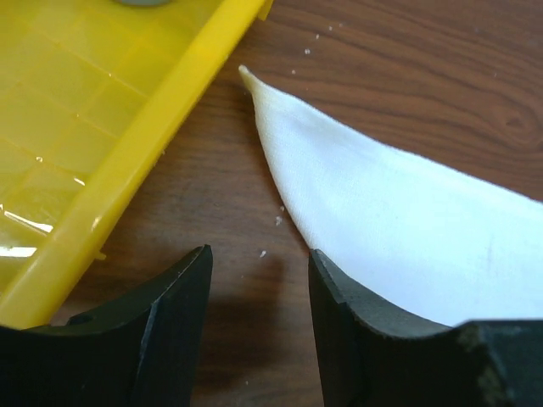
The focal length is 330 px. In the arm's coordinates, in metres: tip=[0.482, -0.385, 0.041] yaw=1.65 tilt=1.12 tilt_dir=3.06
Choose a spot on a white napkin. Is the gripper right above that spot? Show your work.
White napkin: at (439, 241)
Where the gripper would land: (248, 263)
Gap right in the image ≈ 0.121 m
Gap up in the image ≈ 0.016 m
Image right, in the arm's axes = (cos(yaw), sin(yaw)) = (cos(1.65), sin(1.65)) = (-0.079, 0.997)
Image up, in the arm's axes = (-sin(yaw), cos(yaw)) = (-0.997, -0.079)
Move = gap right × image right + gap up × image up = 0.121 × (-0.079, 0.997) + 0.016 × (-0.997, -0.079) = (-0.026, 0.119) m
Target = tip + move = (0.482, -0.385) + (-0.026, 0.119) = (0.456, -0.266) m
Distance to move = √((-0.026)² + 0.119²) = 0.122 m
Lined up (within 0.02 m)? 0.122 ≥ 0.02, so no
